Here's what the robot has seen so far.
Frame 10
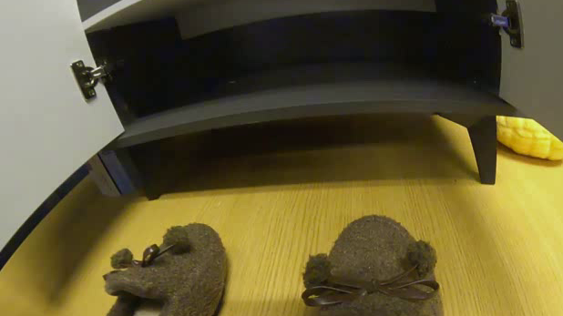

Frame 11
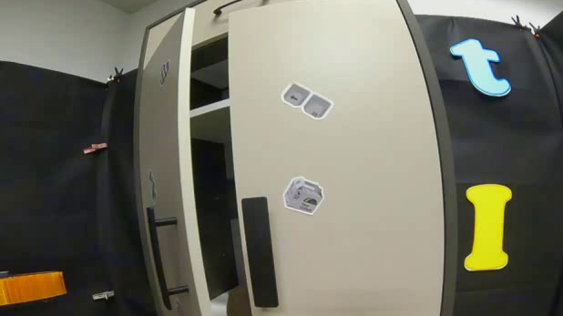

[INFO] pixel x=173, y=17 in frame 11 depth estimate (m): 0.59
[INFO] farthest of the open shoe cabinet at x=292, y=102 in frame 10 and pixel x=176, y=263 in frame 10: open shoe cabinet at x=292, y=102 in frame 10
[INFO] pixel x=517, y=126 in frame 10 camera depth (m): 0.31
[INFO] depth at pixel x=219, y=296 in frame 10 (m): 0.21
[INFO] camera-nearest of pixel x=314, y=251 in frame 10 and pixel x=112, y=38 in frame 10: pixel x=314, y=251 in frame 10
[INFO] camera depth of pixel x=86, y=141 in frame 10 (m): 0.29
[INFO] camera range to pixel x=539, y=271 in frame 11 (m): 0.67
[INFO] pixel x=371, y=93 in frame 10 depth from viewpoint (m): 0.29
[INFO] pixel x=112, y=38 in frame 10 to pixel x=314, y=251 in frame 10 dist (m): 0.42
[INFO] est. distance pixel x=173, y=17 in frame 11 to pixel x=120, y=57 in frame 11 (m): 1.13
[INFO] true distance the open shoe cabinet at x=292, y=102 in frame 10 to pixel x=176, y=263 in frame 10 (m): 0.21
